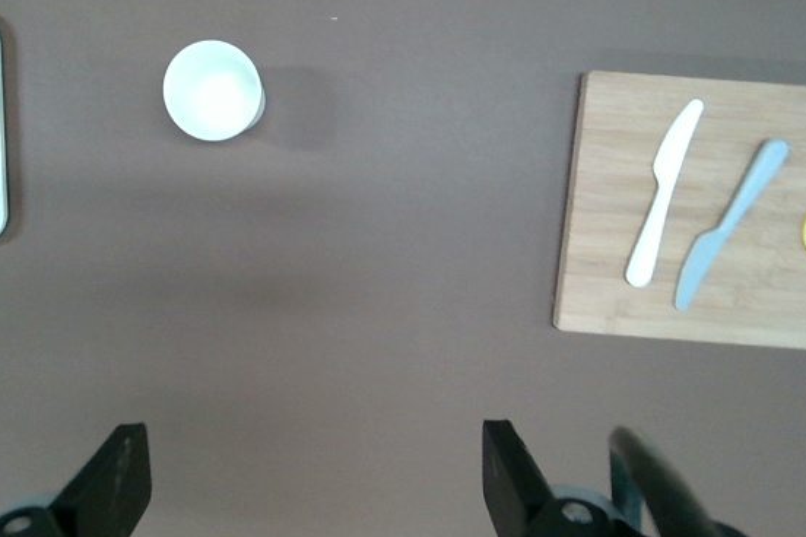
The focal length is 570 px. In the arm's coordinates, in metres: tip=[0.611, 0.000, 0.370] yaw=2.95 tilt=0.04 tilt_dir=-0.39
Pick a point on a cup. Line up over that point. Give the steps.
Cup: pixel (213, 94)
Going straight down, the gripper lands at: (351, 244)
Error right in the picture ≈ -0.123 m
Error up in the picture ≈ 0.141 m
Picture right, in the arm's axes = (cos(yaw), sin(yaw)) = (cos(2.95), sin(2.95)) = (-0.982, 0.190)
Picture up, in the arm's axes = (-sin(yaw), cos(yaw)) = (-0.190, -0.982)
Move = error right * picture right + error up * picture up = -0.123 * (-0.982, 0.190) + 0.141 * (-0.190, -0.982) = (0.094, -0.162) m
Target = tip + move = (0.611, 0.000) + (0.094, -0.162) = (0.705, -0.162) m
Distance to move = sqrt(0.094^2 + (-0.162)^2) = 0.187 m
Lined up before moving (within 0.02 m)? 0.187 >= 0.02, so no
